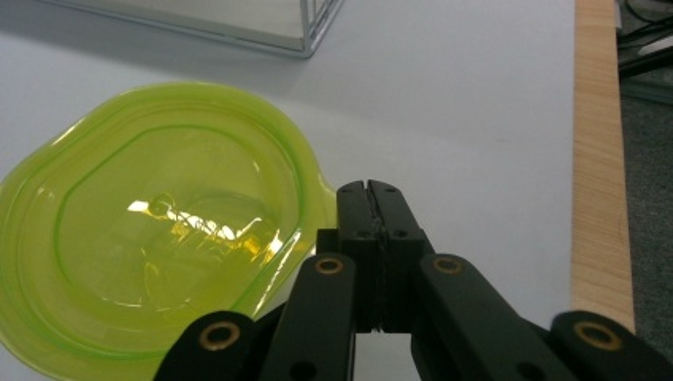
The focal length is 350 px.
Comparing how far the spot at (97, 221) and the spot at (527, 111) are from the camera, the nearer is the spot at (97, 221).
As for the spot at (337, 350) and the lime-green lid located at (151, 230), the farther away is the lime-green lid located at (151, 230).
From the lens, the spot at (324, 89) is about 22.3 centimetres away.
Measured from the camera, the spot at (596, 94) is 22.2 centimetres away.
